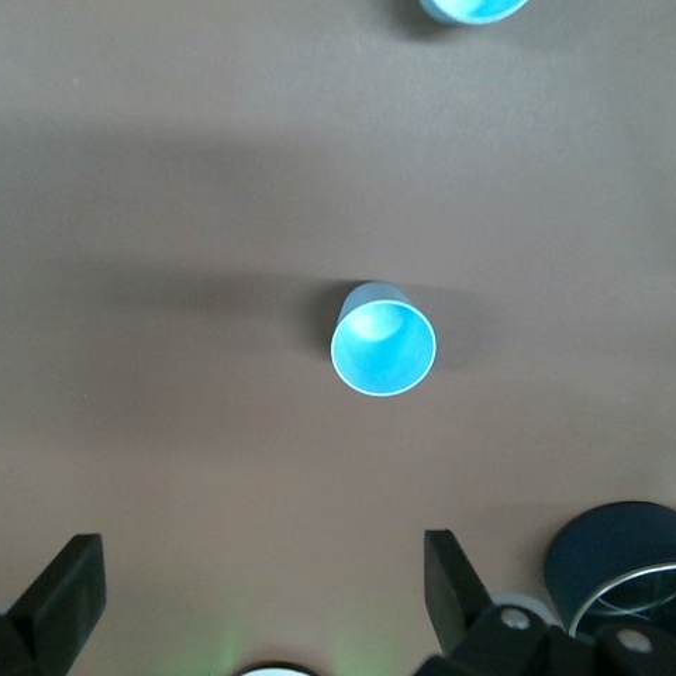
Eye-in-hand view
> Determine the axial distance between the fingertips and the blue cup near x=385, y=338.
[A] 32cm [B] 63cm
[A]
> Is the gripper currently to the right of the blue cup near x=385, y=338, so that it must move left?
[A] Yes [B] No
[B]
